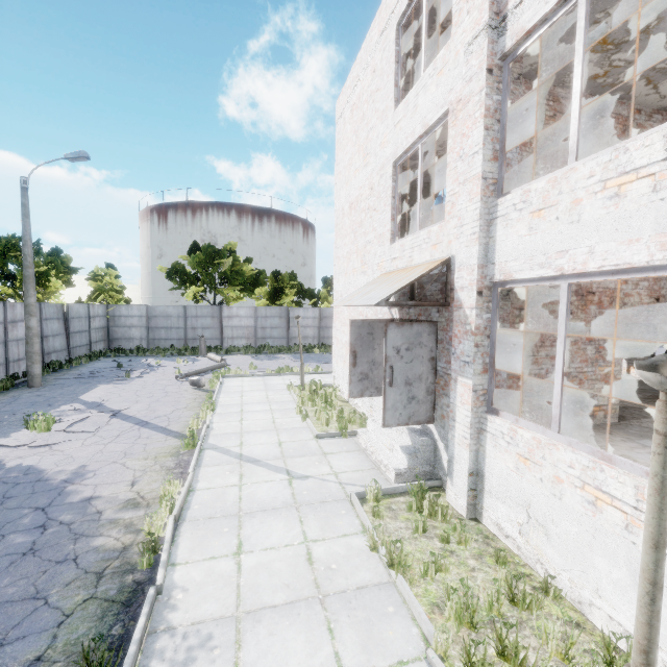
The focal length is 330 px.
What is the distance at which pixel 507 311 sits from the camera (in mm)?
5715

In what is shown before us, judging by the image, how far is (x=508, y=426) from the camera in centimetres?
514

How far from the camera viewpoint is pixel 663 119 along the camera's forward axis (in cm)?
711

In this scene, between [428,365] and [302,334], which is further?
[302,334]

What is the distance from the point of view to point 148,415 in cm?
1113

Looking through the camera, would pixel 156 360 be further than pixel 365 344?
Yes

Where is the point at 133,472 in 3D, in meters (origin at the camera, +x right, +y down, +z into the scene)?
(-4.36, 3.04, 7.29)

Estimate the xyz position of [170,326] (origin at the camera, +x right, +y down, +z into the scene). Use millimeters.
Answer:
(-13686, -568, 27984)

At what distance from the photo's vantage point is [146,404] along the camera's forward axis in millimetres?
12305

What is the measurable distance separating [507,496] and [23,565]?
707 cm

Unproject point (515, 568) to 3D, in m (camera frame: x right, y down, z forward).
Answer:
(2.57, 3.32, 4.71)

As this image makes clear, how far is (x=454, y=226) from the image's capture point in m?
6.40

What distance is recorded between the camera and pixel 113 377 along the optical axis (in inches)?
664

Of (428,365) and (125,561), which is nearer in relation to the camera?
(125,561)

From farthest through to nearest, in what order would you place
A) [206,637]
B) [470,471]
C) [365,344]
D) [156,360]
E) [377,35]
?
[156,360] → [377,35] → [365,344] → [470,471] → [206,637]

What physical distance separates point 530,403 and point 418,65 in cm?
1079

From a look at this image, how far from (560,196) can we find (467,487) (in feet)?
15.4

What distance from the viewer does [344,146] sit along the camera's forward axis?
13297 mm

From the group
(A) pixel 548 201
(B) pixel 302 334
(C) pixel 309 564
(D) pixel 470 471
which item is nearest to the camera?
(A) pixel 548 201

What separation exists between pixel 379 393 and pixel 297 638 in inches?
240

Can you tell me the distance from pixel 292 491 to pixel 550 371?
5772mm

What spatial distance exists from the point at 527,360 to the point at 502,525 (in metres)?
3.11

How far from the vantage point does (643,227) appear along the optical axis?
339cm
